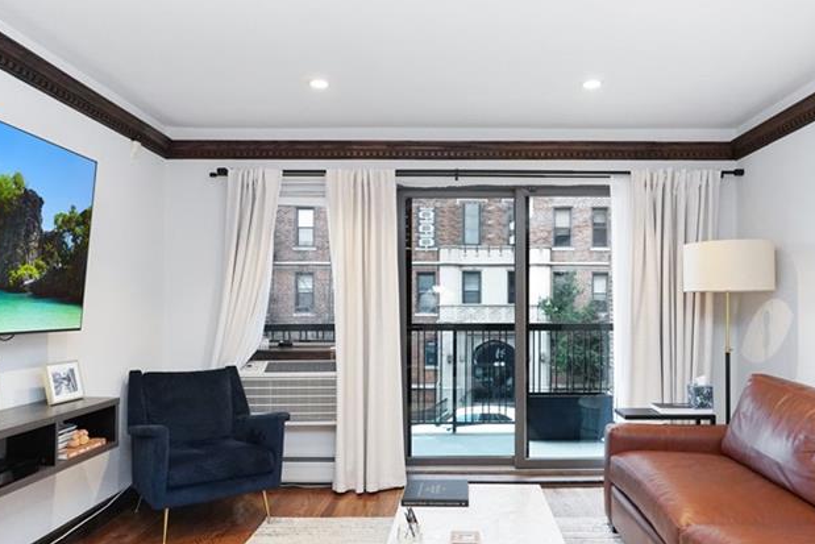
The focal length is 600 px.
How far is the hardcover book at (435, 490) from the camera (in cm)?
267.8
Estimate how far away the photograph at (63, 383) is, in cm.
279.5
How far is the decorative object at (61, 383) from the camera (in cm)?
279.5
